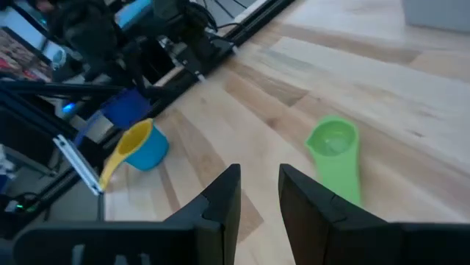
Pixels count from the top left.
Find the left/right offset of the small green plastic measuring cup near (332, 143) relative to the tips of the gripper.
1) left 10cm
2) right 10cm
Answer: 2
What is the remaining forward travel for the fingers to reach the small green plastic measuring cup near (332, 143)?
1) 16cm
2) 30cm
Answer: 1
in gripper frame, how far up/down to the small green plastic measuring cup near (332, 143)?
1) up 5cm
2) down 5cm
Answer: 2
